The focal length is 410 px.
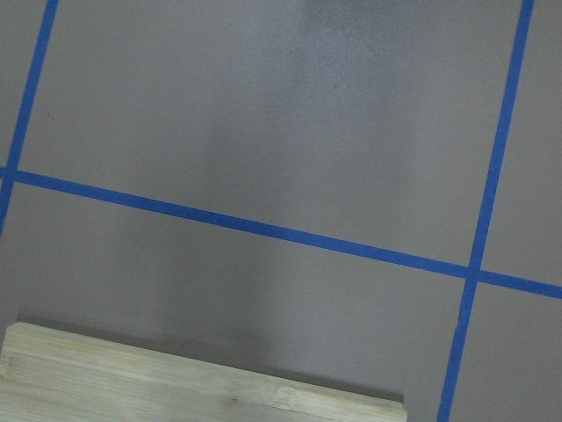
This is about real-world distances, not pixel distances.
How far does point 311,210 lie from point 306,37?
0.486 feet

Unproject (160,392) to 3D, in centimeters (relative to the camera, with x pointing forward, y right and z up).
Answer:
(32.1, -9.6, -14.5)

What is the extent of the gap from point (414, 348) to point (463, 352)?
0.041 meters

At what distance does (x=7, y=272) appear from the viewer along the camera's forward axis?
34.1cm

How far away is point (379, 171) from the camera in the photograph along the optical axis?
0.343 m

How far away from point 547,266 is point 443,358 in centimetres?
11.7

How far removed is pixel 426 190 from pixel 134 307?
264 mm

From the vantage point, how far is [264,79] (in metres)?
0.346

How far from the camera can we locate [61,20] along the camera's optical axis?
1.144ft

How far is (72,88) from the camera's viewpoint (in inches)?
13.64

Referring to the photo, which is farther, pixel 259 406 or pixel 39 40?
pixel 39 40

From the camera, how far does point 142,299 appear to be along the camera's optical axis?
340 mm

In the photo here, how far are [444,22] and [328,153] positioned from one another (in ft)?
0.494

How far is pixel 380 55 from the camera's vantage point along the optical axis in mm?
346

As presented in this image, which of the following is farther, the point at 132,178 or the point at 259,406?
the point at 132,178

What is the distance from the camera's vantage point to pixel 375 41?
347mm

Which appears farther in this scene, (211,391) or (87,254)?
(87,254)

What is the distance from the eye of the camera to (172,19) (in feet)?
1.143

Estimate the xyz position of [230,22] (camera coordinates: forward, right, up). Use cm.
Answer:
(34.8, -4.4, 16.0)

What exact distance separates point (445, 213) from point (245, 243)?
170 millimetres

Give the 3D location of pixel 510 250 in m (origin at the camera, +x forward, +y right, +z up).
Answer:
(0.340, 0.192, -0.034)
